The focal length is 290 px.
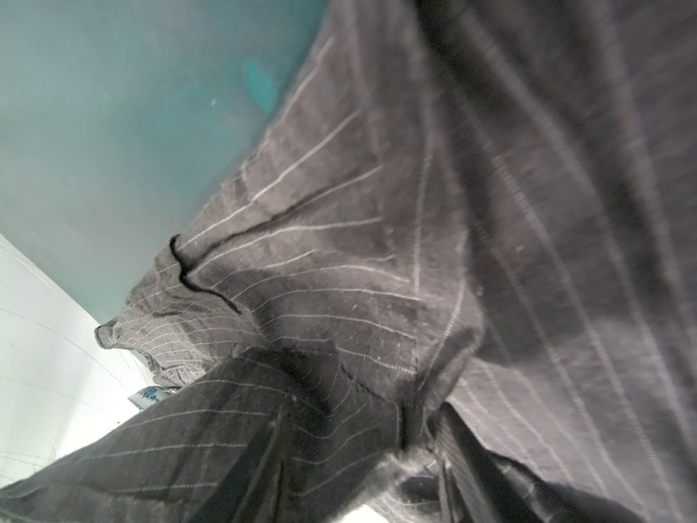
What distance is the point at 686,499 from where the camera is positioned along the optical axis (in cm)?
9.3

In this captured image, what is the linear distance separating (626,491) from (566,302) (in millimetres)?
82

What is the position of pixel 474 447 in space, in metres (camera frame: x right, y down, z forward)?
(0.032, 0.044, 0.075)

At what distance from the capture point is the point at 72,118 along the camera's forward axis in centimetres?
16.2

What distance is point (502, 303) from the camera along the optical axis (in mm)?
88

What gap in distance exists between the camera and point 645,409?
0.280ft

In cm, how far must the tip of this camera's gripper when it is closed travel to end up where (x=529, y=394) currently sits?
6.2

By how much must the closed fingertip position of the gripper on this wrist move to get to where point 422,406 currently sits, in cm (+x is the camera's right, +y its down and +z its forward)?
(2.5, -0.2, 0.7)

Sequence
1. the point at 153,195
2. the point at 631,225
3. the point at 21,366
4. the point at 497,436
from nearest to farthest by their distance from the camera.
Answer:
the point at 631,225 → the point at 497,436 → the point at 153,195 → the point at 21,366

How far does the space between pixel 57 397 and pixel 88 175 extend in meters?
0.61

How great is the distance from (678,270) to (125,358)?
32.68 inches

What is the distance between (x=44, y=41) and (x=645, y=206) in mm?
229

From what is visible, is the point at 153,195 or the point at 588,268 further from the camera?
the point at 153,195

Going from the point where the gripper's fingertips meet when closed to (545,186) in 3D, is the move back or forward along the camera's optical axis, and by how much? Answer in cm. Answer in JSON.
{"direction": "back", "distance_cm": 2.9}

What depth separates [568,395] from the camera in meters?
0.09

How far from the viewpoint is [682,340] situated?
72 millimetres

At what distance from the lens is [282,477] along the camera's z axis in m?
0.09

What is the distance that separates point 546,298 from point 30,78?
0.26m

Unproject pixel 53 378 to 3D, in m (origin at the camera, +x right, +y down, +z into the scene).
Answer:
(-0.566, 0.209, 0.575)

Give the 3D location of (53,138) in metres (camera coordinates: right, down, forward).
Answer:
(-0.189, -0.074, 0.189)

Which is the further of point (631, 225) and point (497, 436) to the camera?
point (497, 436)

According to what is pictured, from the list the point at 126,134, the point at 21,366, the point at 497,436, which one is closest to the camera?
the point at 497,436

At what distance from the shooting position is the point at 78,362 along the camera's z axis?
60.0 centimetres

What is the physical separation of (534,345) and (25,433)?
82.7 centimetres

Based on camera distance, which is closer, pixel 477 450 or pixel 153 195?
pixel 477 450

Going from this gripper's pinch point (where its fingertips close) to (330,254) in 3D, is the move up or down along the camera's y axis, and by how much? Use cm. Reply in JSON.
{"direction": "up", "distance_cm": 5.1}

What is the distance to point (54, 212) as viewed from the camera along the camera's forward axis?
289 mm
